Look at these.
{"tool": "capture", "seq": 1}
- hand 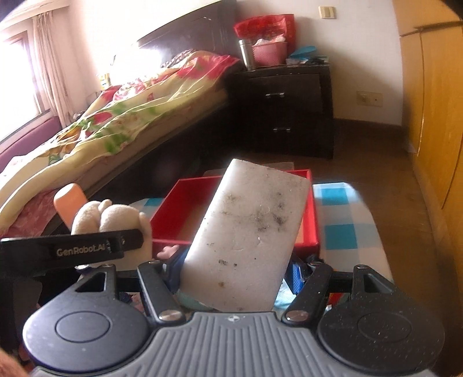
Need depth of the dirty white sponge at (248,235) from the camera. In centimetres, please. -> 11.7 cm
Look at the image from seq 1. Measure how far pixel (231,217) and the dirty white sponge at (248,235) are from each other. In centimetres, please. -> 1.4 cm
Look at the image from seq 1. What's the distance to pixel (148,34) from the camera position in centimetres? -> 133.5 cm
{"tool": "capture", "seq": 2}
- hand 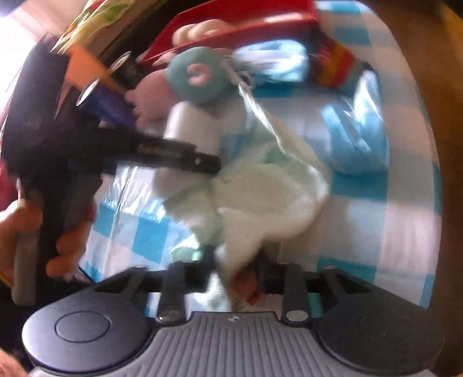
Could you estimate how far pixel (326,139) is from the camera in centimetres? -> 19.1 cm
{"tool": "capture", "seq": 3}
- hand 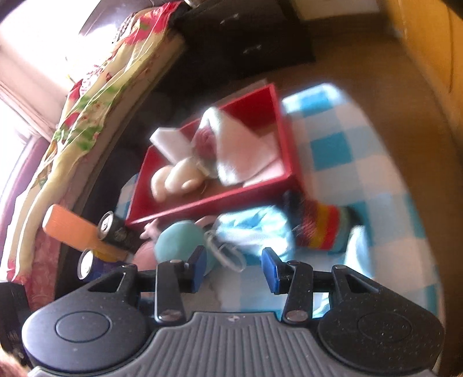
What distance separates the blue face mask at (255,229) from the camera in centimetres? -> 23.3 cm
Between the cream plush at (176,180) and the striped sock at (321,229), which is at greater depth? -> the cream plush
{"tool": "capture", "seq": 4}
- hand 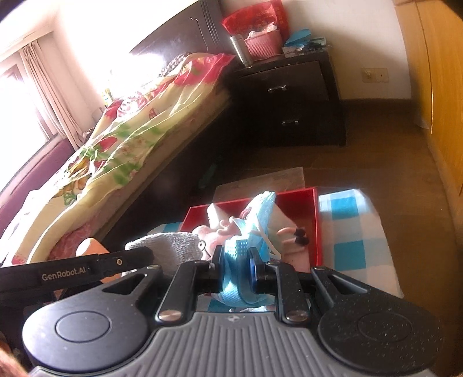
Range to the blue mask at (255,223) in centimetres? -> 14.9 cm
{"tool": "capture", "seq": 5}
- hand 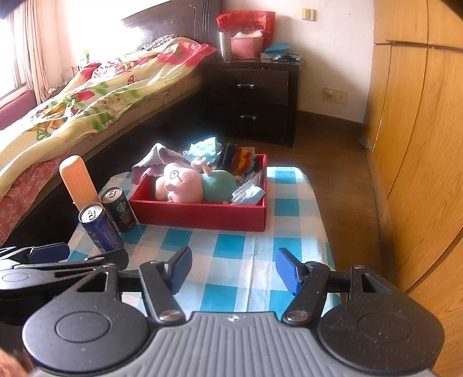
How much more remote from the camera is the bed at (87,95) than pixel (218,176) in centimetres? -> 33.2 cm
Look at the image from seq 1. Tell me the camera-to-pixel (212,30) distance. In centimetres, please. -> 109.1 cm
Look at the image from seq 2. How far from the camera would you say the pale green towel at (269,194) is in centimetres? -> 14.6 cm
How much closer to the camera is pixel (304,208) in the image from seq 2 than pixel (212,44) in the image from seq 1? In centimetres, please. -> 101.0 cm
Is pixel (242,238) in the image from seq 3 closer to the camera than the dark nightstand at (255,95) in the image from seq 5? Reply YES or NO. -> YES
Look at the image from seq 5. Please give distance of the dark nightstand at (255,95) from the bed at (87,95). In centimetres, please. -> 86.8 cm
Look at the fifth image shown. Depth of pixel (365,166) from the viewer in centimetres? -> 105.7 cm
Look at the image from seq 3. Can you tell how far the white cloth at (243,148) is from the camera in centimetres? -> 30.2 cm
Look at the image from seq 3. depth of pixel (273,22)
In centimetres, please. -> 67.3 cm
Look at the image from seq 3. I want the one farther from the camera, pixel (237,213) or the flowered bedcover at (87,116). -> the flowered bedcover at (87,116)
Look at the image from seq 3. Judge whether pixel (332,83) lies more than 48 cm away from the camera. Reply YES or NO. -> YES
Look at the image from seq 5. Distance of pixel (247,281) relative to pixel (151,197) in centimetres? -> 30.3 cm
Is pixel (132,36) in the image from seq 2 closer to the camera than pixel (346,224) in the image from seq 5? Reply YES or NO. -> YES
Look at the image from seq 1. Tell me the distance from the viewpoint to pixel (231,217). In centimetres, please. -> 12.2 cm
